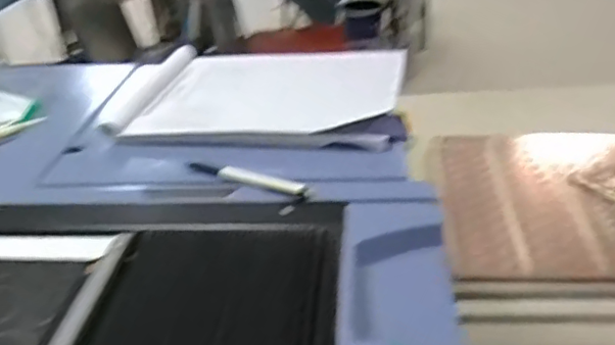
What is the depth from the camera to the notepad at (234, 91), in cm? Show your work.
Edge pixels: (129, 95), (397, 101)
Actual size across the view ≈ 30.8 cm
Size in the image = sqrt((397 - 129)^2 + (101 - 95)^2) = 268 px
Focal length ≈ 590 px
Depth = focal length * actual size / size in the image = 590 * 30.8 / 268 = 67.8 cm
